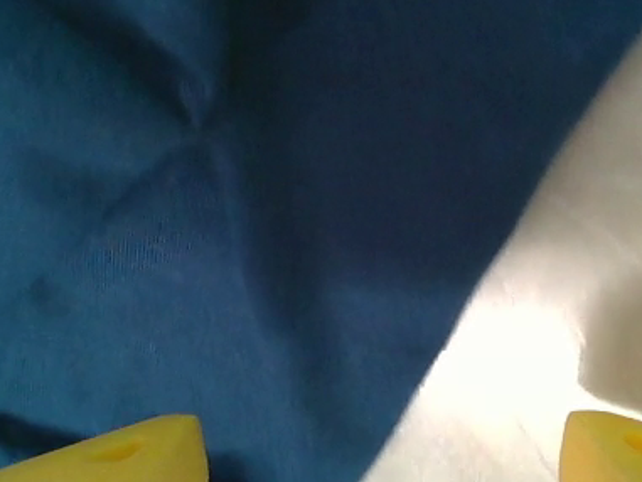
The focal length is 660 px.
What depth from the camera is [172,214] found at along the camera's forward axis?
11.9 centimetres

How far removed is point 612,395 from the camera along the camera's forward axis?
9.8cm

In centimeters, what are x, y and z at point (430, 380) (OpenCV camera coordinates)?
(1.9, 2.3, 11.2)

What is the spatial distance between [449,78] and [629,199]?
0.095 ft

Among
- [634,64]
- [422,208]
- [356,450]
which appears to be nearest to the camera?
[634,64]

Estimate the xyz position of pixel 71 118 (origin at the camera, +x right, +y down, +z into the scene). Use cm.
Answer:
(-4.1, -2.0, 11.0)

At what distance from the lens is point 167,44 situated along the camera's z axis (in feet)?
0.33

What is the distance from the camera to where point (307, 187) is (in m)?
0.10

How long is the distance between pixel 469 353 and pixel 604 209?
1.28 inches

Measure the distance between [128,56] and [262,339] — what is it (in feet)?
0.18

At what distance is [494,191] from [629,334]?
0.03 metres

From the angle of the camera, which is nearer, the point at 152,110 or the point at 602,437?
the point at 602,437

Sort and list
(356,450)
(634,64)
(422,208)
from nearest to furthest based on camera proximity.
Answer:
(634,64)
(422,208)
(356,450)

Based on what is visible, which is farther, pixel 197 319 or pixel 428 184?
pixel 197 319

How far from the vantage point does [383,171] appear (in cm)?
9.8

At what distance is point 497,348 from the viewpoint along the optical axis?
0.339 feet

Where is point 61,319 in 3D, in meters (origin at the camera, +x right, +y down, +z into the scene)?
(-0.054, 0.016, 0.144)

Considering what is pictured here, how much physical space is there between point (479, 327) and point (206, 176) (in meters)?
0.05

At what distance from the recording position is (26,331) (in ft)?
0.49

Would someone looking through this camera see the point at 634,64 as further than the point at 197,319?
No

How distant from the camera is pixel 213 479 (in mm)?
144

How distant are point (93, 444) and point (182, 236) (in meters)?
0.04

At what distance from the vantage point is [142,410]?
14.5 cm
